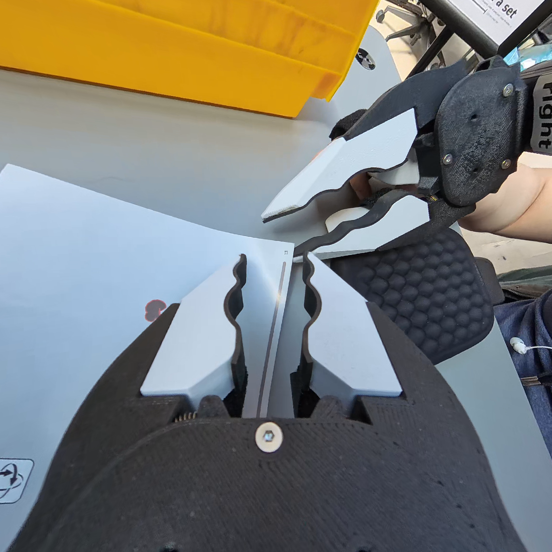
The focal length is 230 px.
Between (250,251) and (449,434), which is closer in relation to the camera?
(449,434)

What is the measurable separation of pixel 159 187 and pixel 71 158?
5.1 centimetres

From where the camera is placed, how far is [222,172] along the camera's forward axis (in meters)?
0.182

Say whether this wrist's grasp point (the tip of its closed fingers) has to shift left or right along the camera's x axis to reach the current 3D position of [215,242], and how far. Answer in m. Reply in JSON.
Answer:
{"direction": "left", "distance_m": 0.043}

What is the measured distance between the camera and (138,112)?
0.555 ft

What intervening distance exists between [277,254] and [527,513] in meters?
0.321

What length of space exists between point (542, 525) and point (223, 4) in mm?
473

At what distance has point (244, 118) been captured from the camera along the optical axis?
0.671 feet

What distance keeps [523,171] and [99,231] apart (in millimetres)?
460

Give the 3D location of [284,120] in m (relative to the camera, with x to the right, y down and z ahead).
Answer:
(0.008, -0.149, 0.222)

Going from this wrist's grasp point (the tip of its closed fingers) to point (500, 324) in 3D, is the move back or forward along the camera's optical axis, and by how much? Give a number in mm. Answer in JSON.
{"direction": "forward", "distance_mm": 190}

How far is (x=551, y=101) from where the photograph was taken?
118 millimetres

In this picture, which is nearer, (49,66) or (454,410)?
(454,410)

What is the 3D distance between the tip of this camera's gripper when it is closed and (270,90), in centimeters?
14.4

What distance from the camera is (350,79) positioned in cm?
28.1

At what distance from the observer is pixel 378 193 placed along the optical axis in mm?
182

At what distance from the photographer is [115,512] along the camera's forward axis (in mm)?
41

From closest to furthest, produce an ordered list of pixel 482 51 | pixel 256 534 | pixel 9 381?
pixel 256 534 < pixel 9 381 < pixel 482 51

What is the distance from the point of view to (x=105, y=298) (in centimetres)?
13.2

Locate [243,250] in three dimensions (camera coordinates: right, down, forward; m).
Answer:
(-0.024, -0.019, 0.172)

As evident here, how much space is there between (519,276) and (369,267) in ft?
2.358

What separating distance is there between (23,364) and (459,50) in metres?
3.097

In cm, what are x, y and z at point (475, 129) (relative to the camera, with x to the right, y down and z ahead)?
(11.5, -8.5, 13.4)

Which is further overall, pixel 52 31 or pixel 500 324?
pixel 500 324

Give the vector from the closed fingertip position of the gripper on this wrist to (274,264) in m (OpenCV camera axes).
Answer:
(0.000, 0.005, 0.025)

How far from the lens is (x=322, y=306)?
0.091 metres

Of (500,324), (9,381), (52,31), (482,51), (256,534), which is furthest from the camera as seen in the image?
(482,51)
